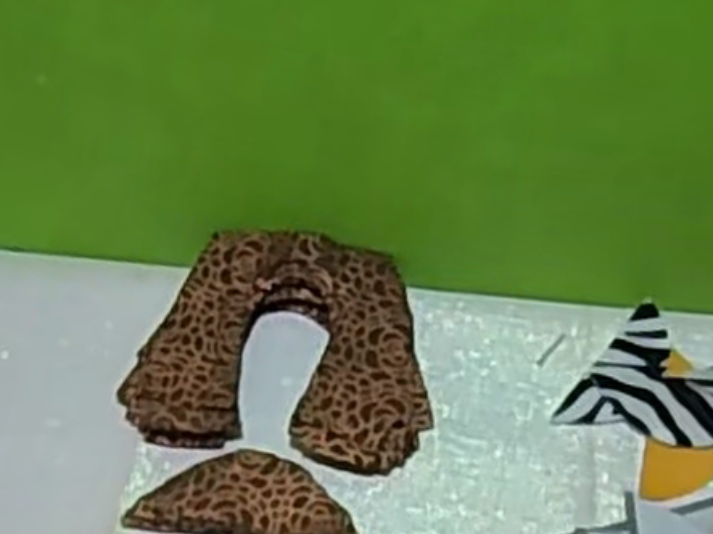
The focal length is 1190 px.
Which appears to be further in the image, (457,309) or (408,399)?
(457,309)

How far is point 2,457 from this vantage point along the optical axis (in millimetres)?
692

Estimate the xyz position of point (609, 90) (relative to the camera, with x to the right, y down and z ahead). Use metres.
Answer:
(0.132, -0.092, 0.623)

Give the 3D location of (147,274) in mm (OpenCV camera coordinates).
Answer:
(-139, 5, 783)

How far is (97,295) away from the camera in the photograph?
76.6 centimetres

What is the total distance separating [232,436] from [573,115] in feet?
0.868

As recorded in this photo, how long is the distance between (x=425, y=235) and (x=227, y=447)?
171mm

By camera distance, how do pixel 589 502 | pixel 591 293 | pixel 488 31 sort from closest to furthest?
pixel 488 31, pixel 589 502, pixel 591 293

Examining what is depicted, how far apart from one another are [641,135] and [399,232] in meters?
0.154

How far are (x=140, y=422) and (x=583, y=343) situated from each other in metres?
0.268

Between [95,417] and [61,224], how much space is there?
131 mm

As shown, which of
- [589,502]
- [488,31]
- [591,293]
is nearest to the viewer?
[488,31]

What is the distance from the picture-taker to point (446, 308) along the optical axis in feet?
2.466

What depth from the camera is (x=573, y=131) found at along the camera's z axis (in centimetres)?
64.4

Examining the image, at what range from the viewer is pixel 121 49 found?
63.5 centimetres

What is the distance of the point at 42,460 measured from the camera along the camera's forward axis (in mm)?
686

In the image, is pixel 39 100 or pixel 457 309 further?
pixel 457 309

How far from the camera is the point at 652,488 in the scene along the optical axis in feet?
2.174

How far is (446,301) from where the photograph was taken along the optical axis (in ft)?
2.484

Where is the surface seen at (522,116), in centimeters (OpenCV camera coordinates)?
(8.8, -8.1, 63.4)

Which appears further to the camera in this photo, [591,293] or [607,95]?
[591,293]

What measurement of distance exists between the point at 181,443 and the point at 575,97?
293 mm

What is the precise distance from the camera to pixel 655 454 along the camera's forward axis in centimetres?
67.5
